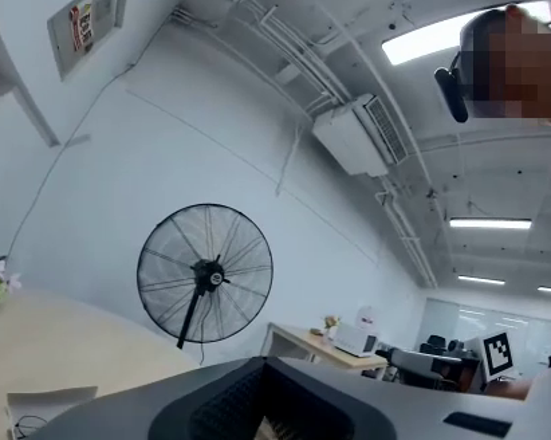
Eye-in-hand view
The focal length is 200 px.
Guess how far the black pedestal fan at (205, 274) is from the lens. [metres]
1.04 m
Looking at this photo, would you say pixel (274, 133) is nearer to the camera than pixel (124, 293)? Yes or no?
no
